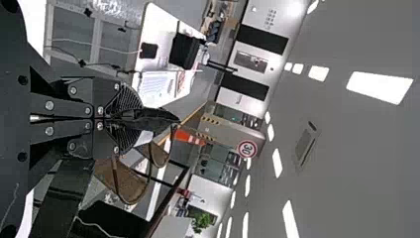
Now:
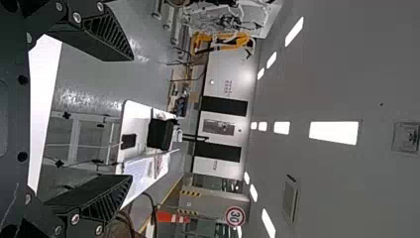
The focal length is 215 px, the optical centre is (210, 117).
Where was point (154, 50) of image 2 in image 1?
out of view
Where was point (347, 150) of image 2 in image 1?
[385, 109]
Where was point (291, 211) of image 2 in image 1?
[302, 156]
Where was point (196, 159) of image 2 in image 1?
[222, 89]
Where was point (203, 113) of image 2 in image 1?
[237, 43]
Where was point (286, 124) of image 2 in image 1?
[324, 70]
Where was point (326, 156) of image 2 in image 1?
[358, 111]
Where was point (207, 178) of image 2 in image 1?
[229, 110]
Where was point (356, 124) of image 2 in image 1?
[409, 82]
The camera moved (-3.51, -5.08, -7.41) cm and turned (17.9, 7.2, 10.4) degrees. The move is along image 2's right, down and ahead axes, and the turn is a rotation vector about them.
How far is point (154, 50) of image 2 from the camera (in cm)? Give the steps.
Match in image 1: out of view, so can't triangulate
Estimated depth ~ 341.9 cm
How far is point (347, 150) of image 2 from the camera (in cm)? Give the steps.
Match in image 1: (385, 109)
Lens distortion: small
Without the rotation = (385, 109) rotated by (-17.9, -7.2, -10.4) degrees = (348, 148)
Parallax in y = 148 - 150 = -2 px, too small to triangulate
Estimated depth ~ 250.8 cm
